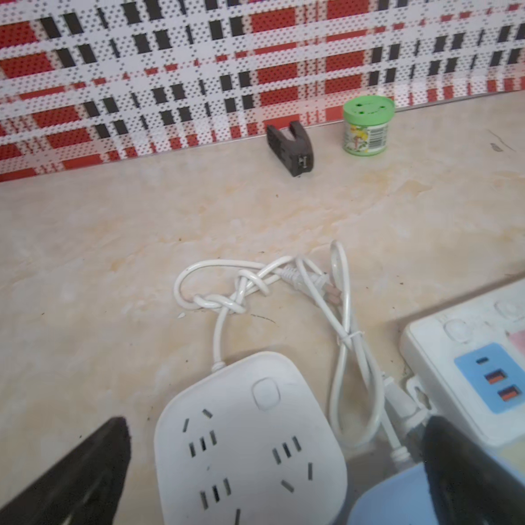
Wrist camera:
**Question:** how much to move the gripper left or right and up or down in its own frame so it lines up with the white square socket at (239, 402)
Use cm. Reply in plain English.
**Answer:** To center the white square socket at (239, 402) on the tool axis, the gripper moves 2.0 centimetres left and 6.9 centimetres down.

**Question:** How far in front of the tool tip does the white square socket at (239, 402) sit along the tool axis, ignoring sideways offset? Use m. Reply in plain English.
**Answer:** Along the gripper's pointing direction, the white square socket at (239, 402) lies ahead of the fingertips by 0.070 metres.

